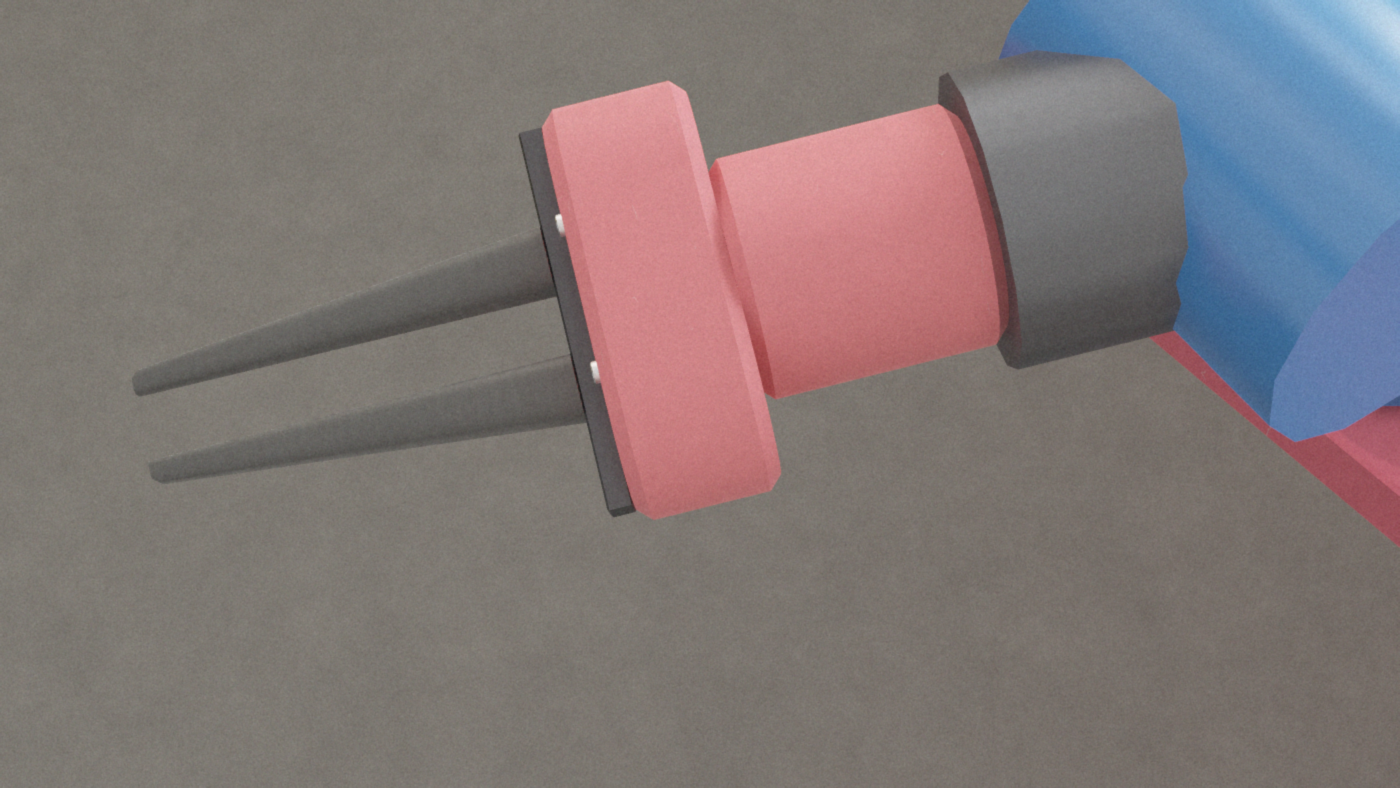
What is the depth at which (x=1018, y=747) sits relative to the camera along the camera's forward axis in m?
1.668

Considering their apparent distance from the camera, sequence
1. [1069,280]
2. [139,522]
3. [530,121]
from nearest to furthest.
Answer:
[1069,280] < [139,522] < [530,121]

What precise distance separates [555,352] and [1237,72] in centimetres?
144.8

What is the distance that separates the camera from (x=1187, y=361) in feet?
2.900

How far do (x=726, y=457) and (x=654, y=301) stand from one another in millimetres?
37

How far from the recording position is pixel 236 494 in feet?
5.899

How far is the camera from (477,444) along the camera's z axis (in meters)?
1.830

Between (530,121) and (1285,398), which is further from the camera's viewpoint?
(530,121)

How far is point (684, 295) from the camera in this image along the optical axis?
0.470 meters

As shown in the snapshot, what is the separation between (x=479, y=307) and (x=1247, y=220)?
170mm

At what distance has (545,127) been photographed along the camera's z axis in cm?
49.0

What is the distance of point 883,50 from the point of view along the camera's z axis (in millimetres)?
2107

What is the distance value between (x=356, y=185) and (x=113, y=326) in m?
0.256

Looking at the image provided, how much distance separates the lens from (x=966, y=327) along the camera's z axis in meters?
0.482

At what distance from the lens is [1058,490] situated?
5.931 feet

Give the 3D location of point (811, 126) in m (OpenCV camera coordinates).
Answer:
(0.104, -0.250, 2.047)

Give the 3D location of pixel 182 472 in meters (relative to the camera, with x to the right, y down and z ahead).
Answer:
(-0.116, 0.018, 0.492)

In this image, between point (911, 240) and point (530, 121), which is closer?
point (911, 240)

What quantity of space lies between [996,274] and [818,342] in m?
0.041

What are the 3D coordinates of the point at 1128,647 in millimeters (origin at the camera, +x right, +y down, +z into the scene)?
(337, 200, 1721)

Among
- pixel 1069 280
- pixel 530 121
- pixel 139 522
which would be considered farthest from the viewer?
pixel 530 121

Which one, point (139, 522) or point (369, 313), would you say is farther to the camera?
point (139, 522)

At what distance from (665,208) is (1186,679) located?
4.318ft
